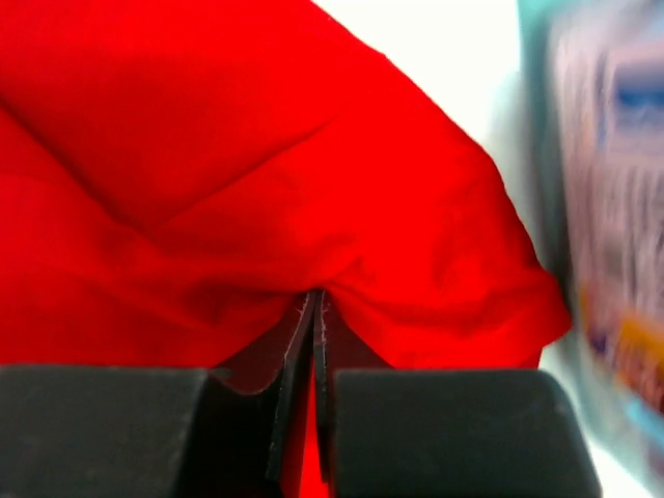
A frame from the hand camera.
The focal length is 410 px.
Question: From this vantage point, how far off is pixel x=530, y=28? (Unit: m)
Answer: I'd say 0.138 m.

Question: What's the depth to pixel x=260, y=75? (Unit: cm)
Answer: The camera is 12.5 cm from pixel x=260, y=75.

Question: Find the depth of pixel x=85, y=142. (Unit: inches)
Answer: Looks like 4.7 in.

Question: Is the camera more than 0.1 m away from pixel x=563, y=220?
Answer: yes

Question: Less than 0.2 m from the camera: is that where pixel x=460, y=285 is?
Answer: yes

